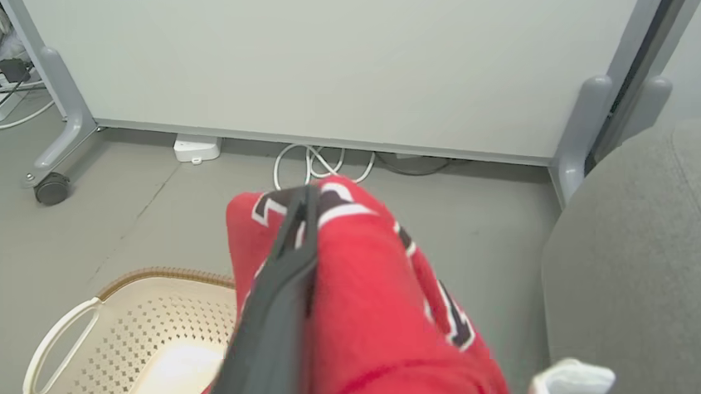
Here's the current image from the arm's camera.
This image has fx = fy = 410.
The difference in camera distance, point <99, 206> minus point <124, 26>, is 10.2 centimetres.
Point <161, 89> is at a depth of 74.1 centimetres.
Measured from the camera, point <236, 3> is 59.4 centimetres away.
The camera sees point <483, 28> at a depth of 56.5 centimetres.
The camera sees point <489, 23> at a depth of 55.9 centimetres.
As far as I can tell, point <586, 187> is 43.6 centimetres from the camera.
